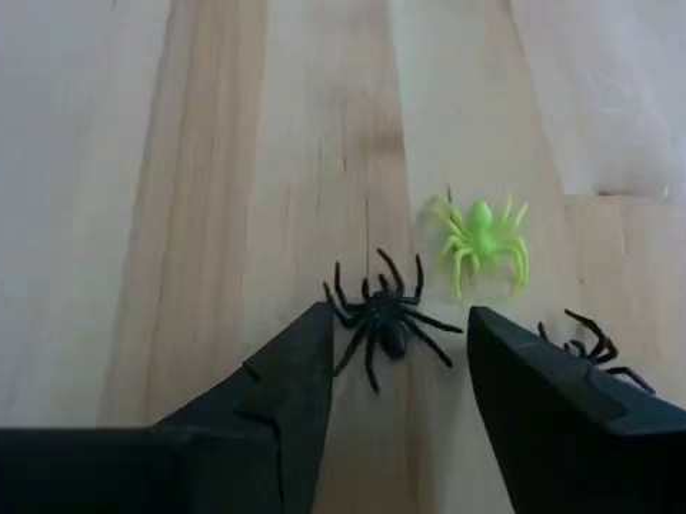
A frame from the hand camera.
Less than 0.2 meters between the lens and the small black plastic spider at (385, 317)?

Yes

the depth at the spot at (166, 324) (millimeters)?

110 millimeters

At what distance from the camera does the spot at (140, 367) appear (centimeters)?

10.5 centimeters

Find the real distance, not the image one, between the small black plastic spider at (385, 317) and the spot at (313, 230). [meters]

0.030 meters

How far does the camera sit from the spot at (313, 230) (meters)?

0.122 meters

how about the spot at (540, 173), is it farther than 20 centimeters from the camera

No

